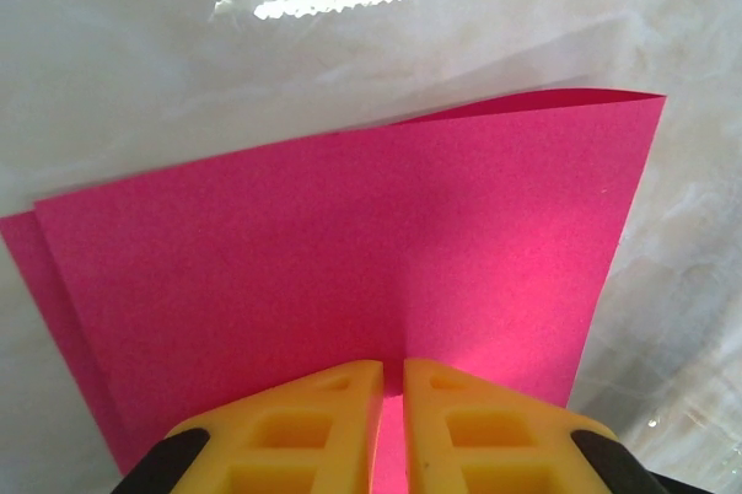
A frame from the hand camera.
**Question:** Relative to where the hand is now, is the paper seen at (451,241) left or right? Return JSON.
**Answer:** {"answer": "right"}

